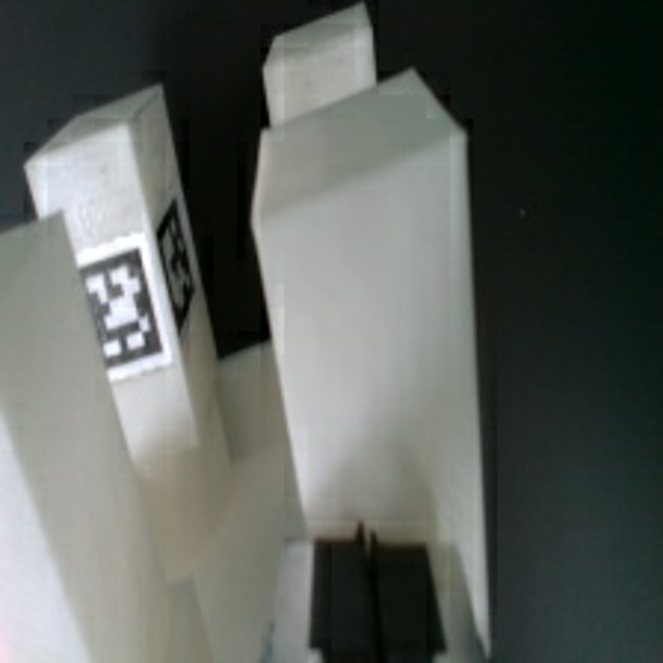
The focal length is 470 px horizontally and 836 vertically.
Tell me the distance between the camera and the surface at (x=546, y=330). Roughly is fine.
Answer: 19 cm
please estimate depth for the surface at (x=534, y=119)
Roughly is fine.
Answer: 18 cm
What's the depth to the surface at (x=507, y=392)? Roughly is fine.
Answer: 19 cm
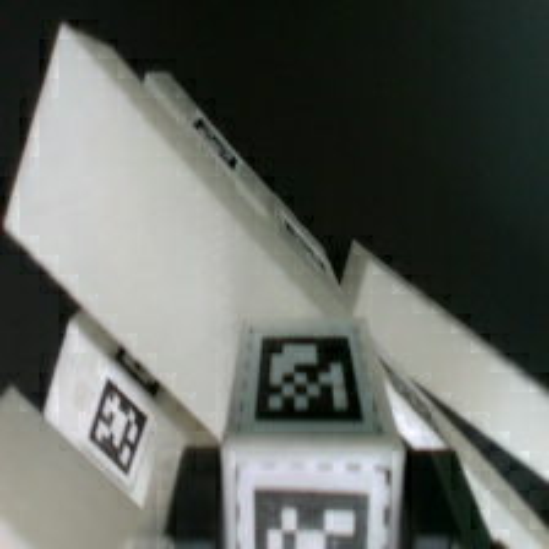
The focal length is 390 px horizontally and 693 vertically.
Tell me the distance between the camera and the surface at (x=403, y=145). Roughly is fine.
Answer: 19 cm
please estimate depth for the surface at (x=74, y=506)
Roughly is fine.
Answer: 12 cm
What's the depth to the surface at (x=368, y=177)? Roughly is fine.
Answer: 19 cm
